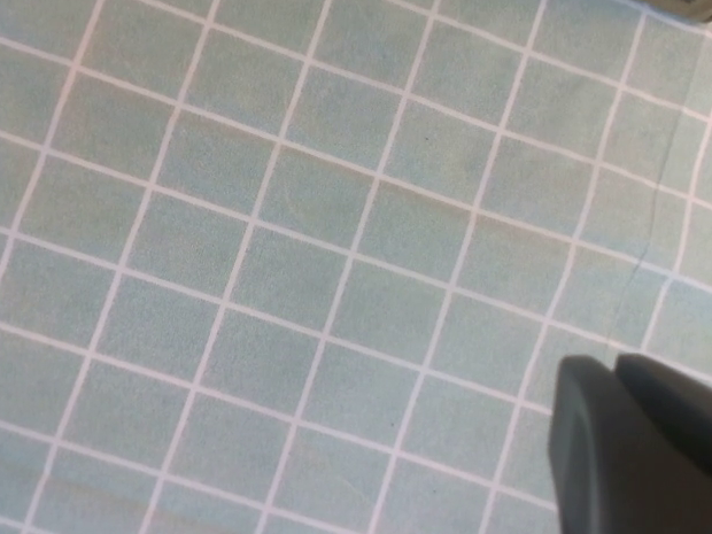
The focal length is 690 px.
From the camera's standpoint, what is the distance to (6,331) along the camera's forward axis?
31.6cm

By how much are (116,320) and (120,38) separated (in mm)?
133

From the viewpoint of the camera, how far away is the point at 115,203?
0.33 metres

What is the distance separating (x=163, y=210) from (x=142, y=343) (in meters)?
0.06

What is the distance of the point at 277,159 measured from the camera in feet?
1.09

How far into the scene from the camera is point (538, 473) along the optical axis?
1.089 feet

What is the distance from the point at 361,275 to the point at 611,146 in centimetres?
13.9

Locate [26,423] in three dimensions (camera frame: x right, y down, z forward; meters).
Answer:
(-0.148, 0.070, 0.313)

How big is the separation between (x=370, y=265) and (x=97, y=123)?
144 mm

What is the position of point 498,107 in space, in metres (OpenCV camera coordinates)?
(0.070, -0.078, 0.345)

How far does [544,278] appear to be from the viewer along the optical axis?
0.34 m

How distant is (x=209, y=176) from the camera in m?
0.33

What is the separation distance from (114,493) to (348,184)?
0.585 feet

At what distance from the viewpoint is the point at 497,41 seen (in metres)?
0.35

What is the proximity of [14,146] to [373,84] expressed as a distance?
170mm

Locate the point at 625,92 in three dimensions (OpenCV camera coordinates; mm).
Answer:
(133, -86, 351)

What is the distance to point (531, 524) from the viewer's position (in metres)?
0.33

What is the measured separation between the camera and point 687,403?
0.10 meters
